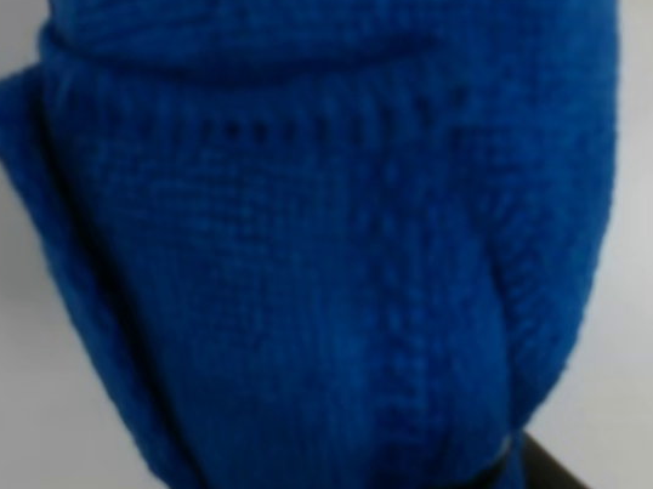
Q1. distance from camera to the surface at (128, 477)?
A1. around 25.1 cm

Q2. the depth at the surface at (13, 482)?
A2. around 25.0 cm

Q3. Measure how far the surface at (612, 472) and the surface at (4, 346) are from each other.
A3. around 20.8 cm

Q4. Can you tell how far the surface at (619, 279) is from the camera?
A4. around 23.8 cm

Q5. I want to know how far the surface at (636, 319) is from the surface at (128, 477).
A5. around 17.7 cm

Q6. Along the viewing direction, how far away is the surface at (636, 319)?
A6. around 24.2 cm

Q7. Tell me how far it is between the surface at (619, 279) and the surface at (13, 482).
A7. around 21.0 cm

